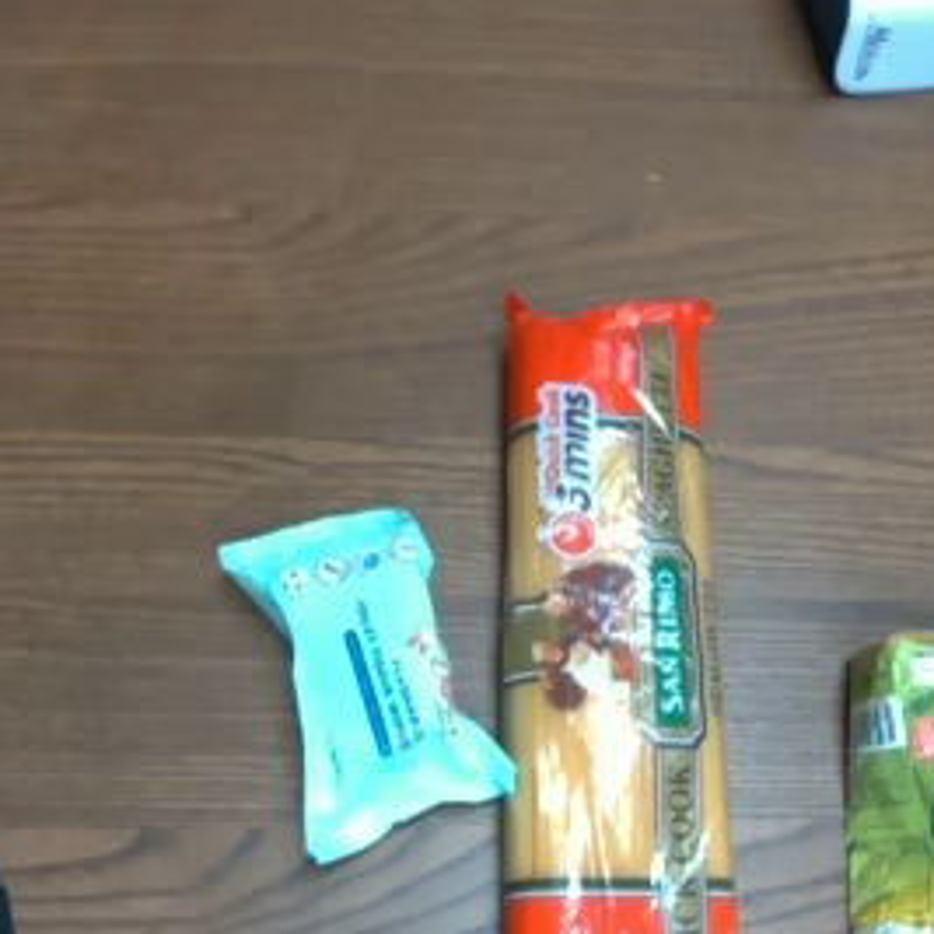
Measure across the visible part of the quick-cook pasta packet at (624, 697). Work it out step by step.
Physical span ≈ 8.0 cm
Opposite edges: (505, 697), (718, 697)
Span in the image = 718 - 505 = 213 px
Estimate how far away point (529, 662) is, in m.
0.426
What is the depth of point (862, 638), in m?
0.478
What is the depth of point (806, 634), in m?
0.475
